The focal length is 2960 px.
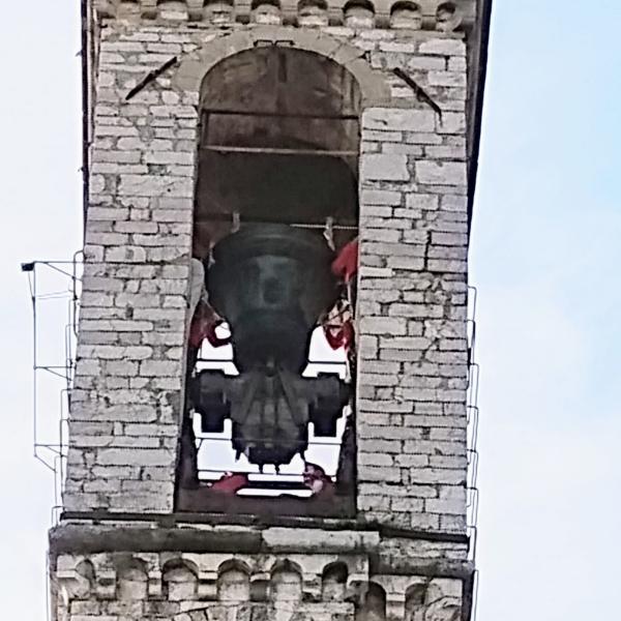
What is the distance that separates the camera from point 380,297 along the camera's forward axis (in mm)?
18078

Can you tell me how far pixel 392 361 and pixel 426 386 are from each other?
0.28 m

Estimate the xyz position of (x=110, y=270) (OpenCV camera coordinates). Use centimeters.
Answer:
(-123, -24, 1814)

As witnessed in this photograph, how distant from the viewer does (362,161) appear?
61.8 ft

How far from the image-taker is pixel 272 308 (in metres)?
19.0

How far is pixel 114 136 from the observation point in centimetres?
1884

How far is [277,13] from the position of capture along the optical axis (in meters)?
19.8

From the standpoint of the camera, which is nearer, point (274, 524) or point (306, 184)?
point (274, 524)

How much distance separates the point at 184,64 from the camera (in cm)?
1930

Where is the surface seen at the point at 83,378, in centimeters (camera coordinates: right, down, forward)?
(-135, 40, 1755)

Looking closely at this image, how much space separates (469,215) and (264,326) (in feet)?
5.54

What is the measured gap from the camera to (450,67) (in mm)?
19359

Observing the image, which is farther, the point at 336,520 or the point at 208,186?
the point at 208,186

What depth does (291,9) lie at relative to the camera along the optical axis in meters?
19.8

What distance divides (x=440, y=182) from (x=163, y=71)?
2.00m

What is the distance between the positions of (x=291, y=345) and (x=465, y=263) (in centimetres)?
137

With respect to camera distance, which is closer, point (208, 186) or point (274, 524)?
point (274, 524)

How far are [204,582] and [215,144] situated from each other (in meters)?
4.32

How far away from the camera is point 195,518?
55.3ft

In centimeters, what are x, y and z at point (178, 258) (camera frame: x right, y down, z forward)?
(-81, -32, 1822)

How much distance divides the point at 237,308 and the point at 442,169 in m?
1.61
